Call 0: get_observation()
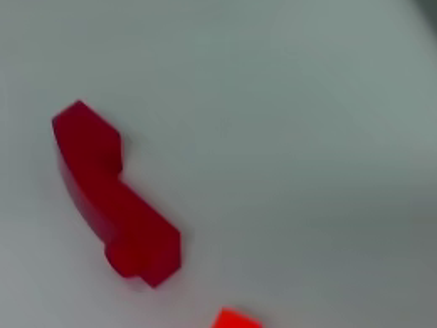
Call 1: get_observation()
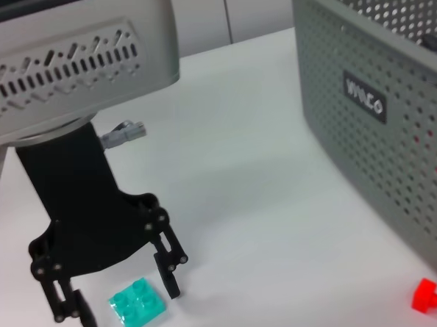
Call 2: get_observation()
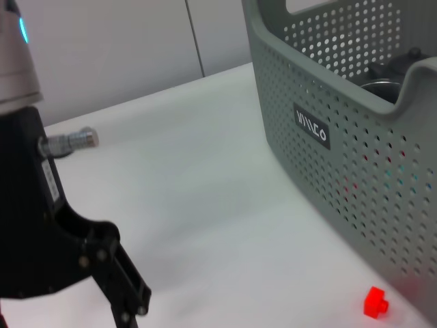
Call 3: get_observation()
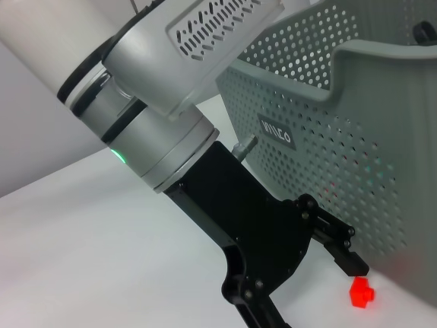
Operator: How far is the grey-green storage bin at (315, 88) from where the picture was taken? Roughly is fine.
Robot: 284mm
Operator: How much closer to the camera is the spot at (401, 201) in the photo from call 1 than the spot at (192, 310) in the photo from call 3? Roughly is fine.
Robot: 74mm
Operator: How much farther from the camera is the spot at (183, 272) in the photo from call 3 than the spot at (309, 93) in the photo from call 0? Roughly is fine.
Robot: 150mm
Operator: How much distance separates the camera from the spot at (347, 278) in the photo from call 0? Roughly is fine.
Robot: 239mm
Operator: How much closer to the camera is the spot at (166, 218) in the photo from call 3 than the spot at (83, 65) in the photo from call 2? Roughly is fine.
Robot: 141mm
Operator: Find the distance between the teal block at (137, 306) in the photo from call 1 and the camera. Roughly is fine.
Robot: 319mm
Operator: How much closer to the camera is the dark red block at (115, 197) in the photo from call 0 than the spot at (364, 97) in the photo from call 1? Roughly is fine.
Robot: 73mm
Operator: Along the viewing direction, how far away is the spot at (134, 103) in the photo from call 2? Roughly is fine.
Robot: 658mm
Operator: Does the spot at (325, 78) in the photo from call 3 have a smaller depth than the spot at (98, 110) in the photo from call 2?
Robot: yes
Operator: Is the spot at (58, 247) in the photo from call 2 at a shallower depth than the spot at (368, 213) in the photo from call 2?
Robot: yes
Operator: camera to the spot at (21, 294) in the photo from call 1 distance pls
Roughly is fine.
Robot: 360mm
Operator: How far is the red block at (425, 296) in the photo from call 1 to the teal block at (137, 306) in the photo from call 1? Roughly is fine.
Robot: 191mm
